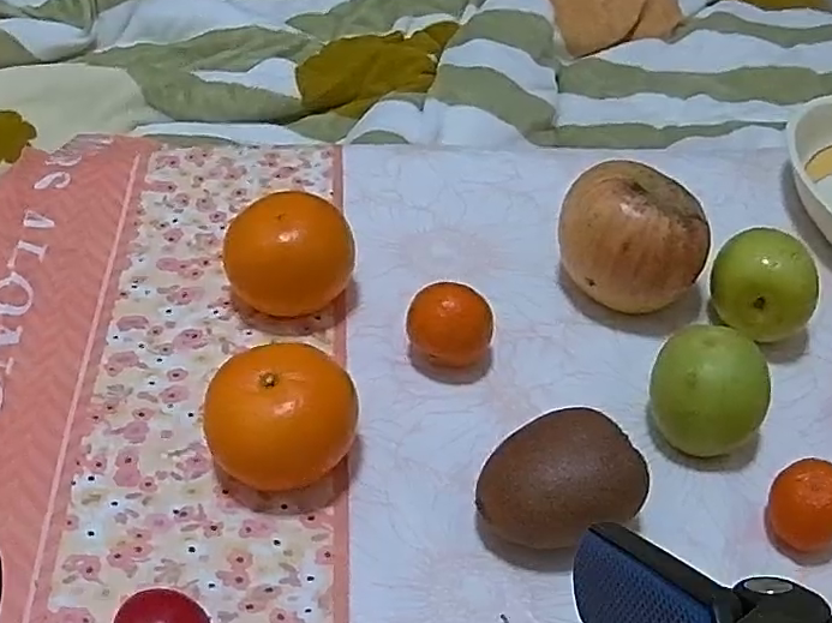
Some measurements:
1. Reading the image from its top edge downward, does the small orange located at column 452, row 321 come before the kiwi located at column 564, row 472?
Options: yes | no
yes
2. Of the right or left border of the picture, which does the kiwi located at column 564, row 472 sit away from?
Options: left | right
left
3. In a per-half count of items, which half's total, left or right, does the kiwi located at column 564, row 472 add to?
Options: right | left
right
